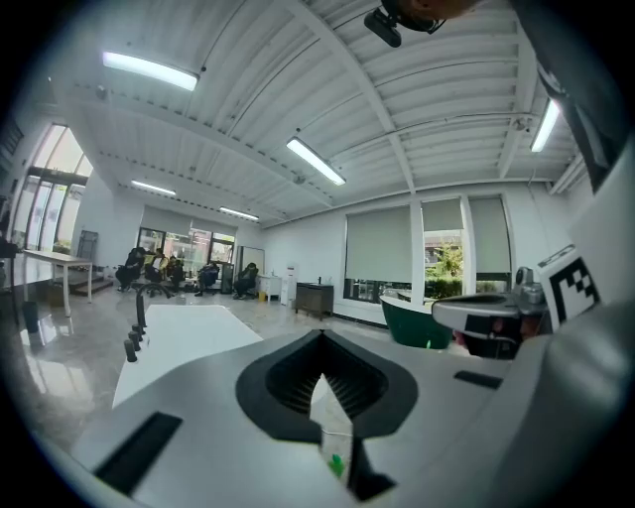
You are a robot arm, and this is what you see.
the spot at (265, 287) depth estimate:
16.3 feet
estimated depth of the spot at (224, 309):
4.5 feet
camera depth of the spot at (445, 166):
6.6 feet
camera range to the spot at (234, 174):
9.3 feet
